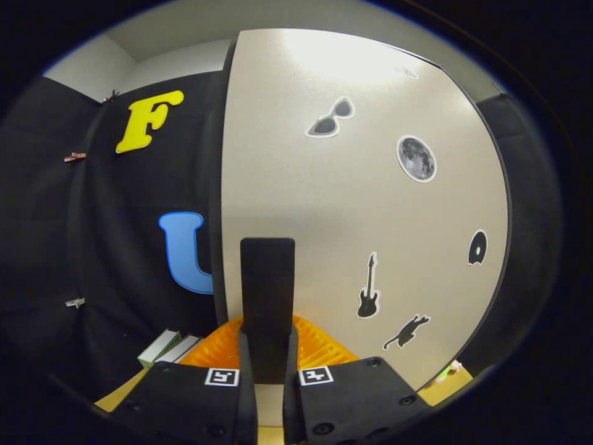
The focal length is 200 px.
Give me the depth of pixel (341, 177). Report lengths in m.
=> 0.151 m
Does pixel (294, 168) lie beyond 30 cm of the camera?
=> no
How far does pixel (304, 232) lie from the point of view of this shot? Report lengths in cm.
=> 14.9 cm
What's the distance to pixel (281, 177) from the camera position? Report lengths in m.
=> 0.148 m
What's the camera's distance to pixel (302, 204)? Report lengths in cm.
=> 14.9 cm
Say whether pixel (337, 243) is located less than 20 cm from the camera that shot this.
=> yes
